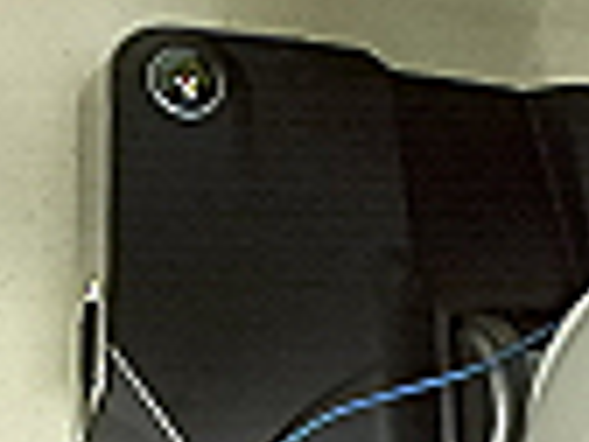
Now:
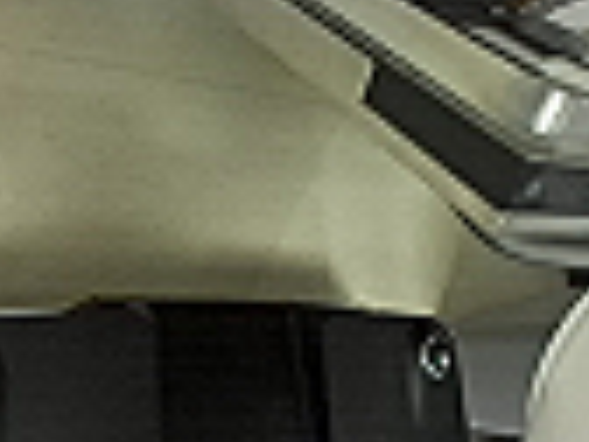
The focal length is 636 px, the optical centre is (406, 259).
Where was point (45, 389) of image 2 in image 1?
[287, 107]
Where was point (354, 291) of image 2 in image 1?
hidden
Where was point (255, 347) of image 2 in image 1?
[492, 123]
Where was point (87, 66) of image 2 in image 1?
out of view
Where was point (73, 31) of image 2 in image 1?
out of view
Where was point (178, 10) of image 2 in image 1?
out of view
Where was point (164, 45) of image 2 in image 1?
out of view
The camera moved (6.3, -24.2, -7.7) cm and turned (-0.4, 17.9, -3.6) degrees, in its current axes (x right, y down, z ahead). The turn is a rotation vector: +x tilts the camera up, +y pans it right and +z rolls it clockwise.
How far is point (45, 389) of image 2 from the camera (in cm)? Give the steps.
In image 1: (287, 107)
Lens distortion: small
Corrected for the turn = (287, 107) rotated by (0.4, -17.9, 3.6) degrees = (72, 70)
Parallax in y = 70 − 389 = -319 px
Pixels from centre = 70 − 259 = -189 px
Depth = (focal length × move down − pixels from centre × move ahead) / parallax = (636 × (-24.2) − (-189) × (-7.7)) / (-319) = (-15391.2 − 1455.3) / (-319) = -16846.5 / (-319) = 52.8 cm
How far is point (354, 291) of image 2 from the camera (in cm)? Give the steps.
In image 1: hidden, so can't triangulate
Depth by eye ≈ 110.9 cm
